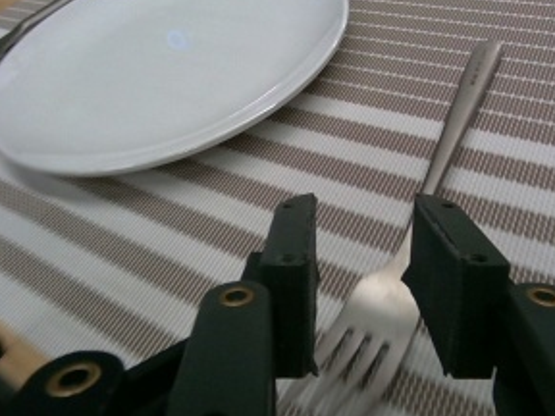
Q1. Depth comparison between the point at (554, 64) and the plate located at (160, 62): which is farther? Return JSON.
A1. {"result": "plate located at (160, 62)"}

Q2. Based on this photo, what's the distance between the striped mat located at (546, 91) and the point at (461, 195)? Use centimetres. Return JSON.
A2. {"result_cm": 6.8}

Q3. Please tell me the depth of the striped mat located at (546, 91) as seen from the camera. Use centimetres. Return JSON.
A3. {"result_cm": 16.5}

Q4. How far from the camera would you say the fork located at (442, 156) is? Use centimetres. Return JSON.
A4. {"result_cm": 15.7}

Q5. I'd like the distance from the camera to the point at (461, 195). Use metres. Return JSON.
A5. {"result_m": 0.147}

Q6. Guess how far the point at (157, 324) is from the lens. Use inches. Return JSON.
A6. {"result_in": 5.9}

